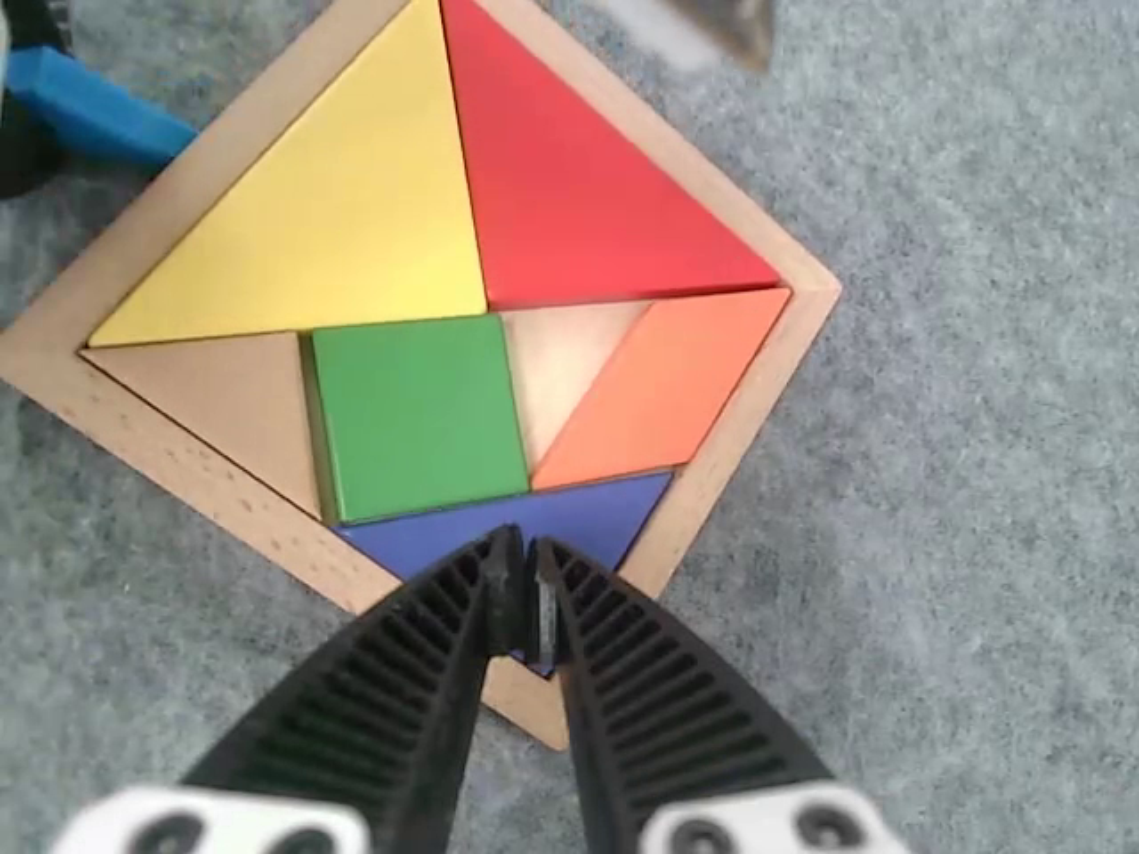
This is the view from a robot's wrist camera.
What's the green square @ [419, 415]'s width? 1.4 inches.
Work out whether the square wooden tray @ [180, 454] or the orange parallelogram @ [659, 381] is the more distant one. The orange parallelogram.
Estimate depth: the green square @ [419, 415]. 6.0 inches.
